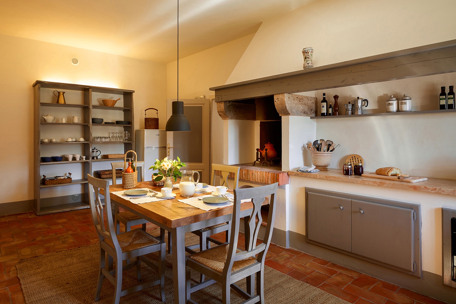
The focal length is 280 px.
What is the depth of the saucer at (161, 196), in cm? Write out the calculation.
Endpoints: (155, 195), (175, 196)
Actual size: about 17.4 cm
Size in pixels = sqrt((175 - 155)^2 + (196 - 195)^2) = 20 px
Depth = focal length * actual size / size in pixels = 280 * 17.4 / 20 = 243.6 cm
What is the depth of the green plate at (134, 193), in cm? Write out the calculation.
Endpoints: (123, 192), (148, 192)
Actual size: about 21.6 cm
Size in pixels = 148 - 123 = 25 px
Depth = focal length * actual size / size in pixels = 280 * 21.6 / 25 = 241.9 cm
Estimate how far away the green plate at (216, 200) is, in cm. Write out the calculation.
Endpoints: (202, 199), (228, 201)
Actual size: about 21.1 cm
Size in pixels = sqrt((228 - 202)^2 + (201 - 199)^2) = 26 px
Depth = focal length * actual size / size in pixels = 280 * 21.1 / 26 = 227.2 cm
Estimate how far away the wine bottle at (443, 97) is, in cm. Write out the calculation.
Endpoints: (443, 86), (443, 109)
Actual size: about 21.1 cm
Size in pixels = 109 - 86 = 23 px
Depth = focal length * actual size / size in pixels = 280 * 21.1 / 23 = 256.9 cm
